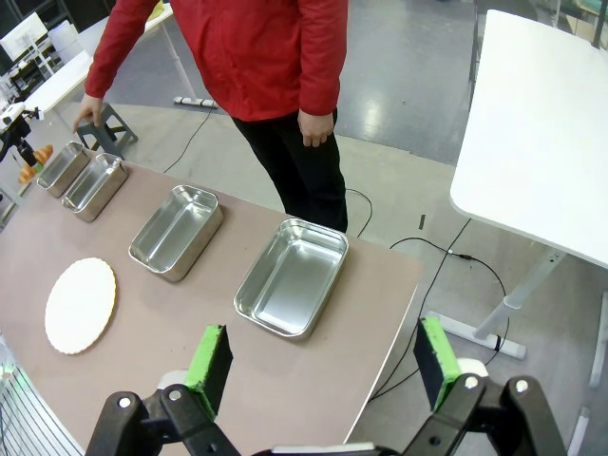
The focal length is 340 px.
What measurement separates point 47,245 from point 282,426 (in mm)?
775

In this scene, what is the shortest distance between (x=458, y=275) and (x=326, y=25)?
3.990ft

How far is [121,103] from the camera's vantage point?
2976 millimetres

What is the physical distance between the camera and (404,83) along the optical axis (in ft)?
7.371

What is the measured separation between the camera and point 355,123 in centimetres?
208.4

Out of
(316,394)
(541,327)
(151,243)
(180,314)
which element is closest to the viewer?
(316,394)

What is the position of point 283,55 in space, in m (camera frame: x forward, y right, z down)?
(0.667, -0.045, -0.384)

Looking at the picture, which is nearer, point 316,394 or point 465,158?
point 316,394

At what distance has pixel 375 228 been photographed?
164.2 cm

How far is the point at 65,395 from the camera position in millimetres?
510

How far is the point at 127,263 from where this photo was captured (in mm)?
657

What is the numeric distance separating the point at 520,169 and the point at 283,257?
0.528m

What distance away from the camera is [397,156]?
1873 mm

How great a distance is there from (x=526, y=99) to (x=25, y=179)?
1.410 m

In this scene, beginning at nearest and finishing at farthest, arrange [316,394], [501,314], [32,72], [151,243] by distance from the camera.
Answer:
[316,394]
[151,243]
[501,314]
[32,72]

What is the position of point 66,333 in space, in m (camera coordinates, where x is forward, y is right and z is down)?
(0.578, -0.502, 0.209)

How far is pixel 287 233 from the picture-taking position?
57.9 centimetres

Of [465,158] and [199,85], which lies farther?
[199,85]

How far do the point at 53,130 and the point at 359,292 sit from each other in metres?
4.113

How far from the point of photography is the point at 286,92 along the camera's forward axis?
765 millimetres

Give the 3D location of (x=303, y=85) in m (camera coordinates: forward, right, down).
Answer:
(0.682, -0.003, -0.318)

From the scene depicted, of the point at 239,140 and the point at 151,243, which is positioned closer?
the point at 151,243

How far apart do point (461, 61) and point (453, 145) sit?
1069mm
